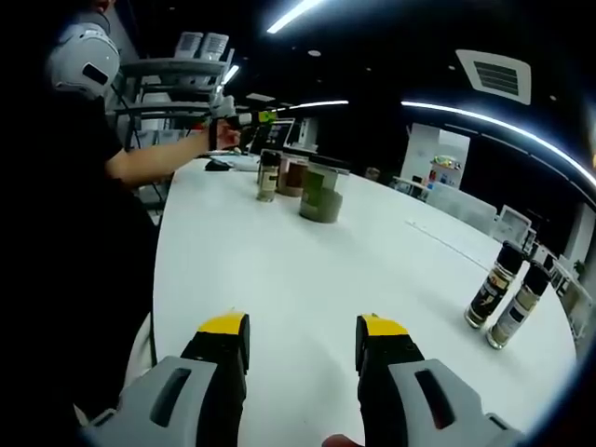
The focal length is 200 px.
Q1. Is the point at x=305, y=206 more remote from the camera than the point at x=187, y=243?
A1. yes

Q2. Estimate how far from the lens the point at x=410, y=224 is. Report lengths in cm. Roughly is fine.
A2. 50 cm

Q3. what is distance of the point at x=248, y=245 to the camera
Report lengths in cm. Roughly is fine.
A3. 25 cm

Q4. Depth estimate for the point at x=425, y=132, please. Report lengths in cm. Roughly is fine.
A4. 397 cm

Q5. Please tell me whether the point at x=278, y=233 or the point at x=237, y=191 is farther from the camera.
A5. the point at x=237, y=191

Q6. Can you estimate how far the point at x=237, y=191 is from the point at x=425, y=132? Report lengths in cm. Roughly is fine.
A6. 536 cm

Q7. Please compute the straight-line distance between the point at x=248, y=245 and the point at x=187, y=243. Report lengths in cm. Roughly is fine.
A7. 8 cm

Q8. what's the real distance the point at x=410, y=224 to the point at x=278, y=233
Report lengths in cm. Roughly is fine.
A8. 39 cm

